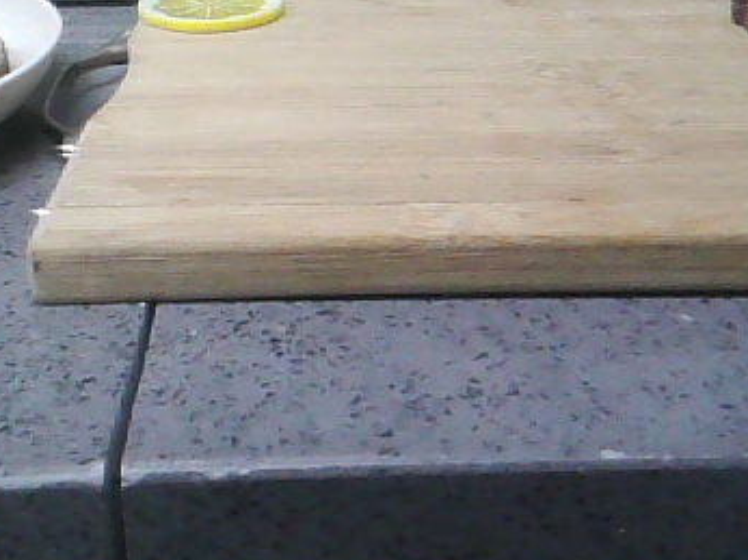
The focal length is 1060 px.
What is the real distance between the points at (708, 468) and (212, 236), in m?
0.12
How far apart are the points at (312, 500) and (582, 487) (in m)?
0.05
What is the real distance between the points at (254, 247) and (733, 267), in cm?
11.7
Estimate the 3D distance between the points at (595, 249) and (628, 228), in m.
0.01
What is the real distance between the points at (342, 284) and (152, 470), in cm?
7.0
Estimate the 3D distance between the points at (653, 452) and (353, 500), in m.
0.06
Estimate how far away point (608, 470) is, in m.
0.21
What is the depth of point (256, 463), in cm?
20.8
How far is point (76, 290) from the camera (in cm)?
25.5
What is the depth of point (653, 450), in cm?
21.1
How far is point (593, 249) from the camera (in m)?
0.26
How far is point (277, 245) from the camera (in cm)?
25.6
